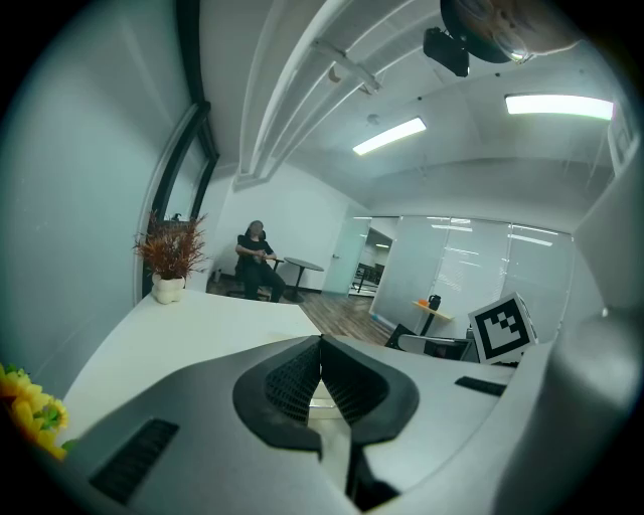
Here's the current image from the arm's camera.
What distance separates the spot at pixel (x=425, y=296) from the camera? Answer in feet. A rough figure will do. Answer in a sentence. Answer: I'd say 8 ft.
How far is the spot at pixel (x=219, y=138) from where the picture was taken? Answer in feet. A rough figure will do. Tell me briefly. Answer: Somewhere near 3 ft.
Say whether the spot at pixel (x=347, y=179) sits closer to the lens than the spot at pixel (x=455, y=276) does. True or false? Answer: false
What is the distance between the camera and the spot at pixel (x=222, y=228)? Answer in feet. A rough figure will do. Tell me briefly. Answer: Depth: 8 ft.
How far off is the spot at pixel (x=455, y=276) from the spot at pixel (x=425, y=296)? Answer in feet. A rough figure will do. Tell me briefly. Answer: 2 ft
Tell me the distance from the camera to the spot at pixel (x=330, y=282). Answer in feet. A rough figure will do. Answer in a sentence. Answer: It's about 12 ft away.
Please compute the straight-line distance between the spot at pixel (x=230, y=304) and the spot at pixel (x=347, y=179). Answer in feet. A rough figure will do. Answer in a sentence. Answer: I'd say 12 ft.
